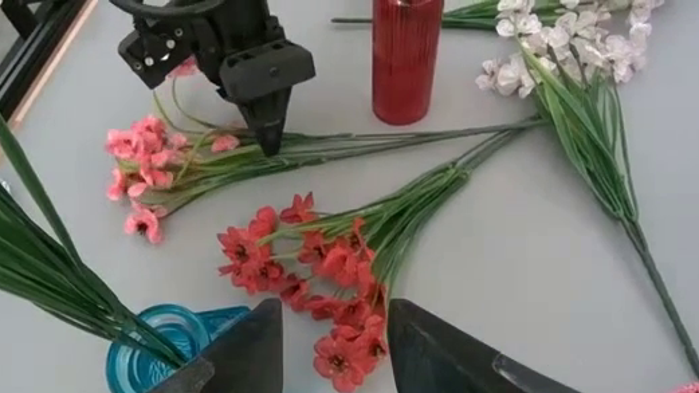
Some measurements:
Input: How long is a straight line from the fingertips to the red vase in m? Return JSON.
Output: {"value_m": 0.300}
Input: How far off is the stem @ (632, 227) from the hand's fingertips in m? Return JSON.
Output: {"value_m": 0.306}
